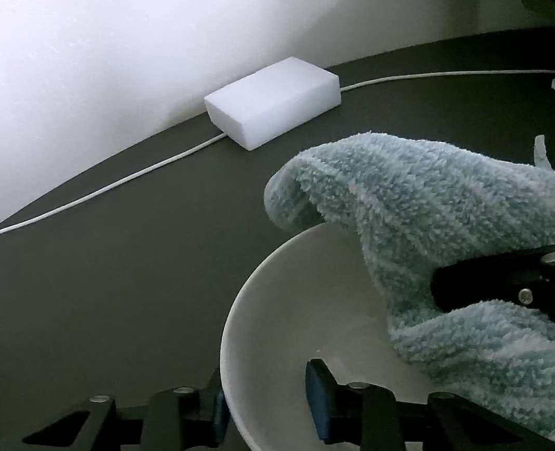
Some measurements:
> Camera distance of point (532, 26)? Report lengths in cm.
Approximately 43.0 cm.
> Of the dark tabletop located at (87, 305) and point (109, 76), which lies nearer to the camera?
Should be the dark tabletop located at (87, 305).
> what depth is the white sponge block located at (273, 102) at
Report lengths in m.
It's about 0.307 m away.
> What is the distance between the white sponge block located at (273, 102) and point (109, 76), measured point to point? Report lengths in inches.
Looks like 7.3 in.
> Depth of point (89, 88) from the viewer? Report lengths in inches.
About 14.1 in from the camera.
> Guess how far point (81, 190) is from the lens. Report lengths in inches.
Somewhere near 13.7 in.
